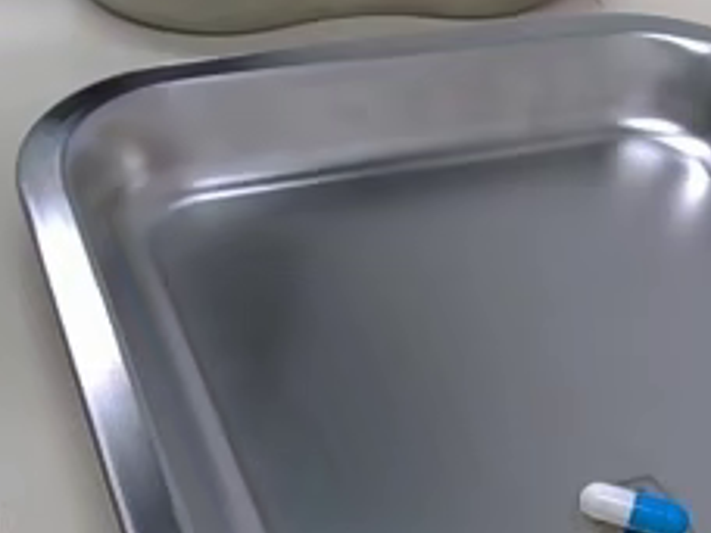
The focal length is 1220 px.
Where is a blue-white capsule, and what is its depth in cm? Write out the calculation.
Position in the image: (640, 512)
Endpoints: (582, 492), (688, 528)
Apparent size = sqrt((688 - 582)^2 + (528 - 492)^2) = 112 px
True size: about 2.1 cm
Depth = focal length * true size / apparent size = 1220 * 2.1 / 112 = 22.9 cm
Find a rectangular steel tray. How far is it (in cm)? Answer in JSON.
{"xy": [391, 294], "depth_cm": 28.5}
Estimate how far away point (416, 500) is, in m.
0.240
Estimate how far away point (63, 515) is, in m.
0.236
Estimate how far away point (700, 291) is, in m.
0.290
